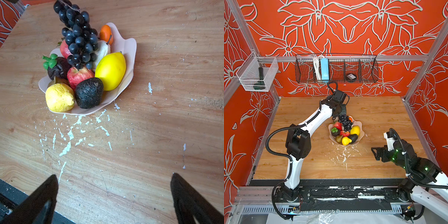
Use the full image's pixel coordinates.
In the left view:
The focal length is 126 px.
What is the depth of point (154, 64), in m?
0.324
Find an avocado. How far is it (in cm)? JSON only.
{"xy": [89, 92], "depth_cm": 24.4}
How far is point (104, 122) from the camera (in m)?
0.304
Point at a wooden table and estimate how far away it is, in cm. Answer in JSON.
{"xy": [201, 100], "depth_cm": 26.0}
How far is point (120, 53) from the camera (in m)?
0.276
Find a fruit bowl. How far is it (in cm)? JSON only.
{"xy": [130, 45], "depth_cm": 29.0}
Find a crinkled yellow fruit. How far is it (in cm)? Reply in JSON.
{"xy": [59, 97], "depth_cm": 23.7}
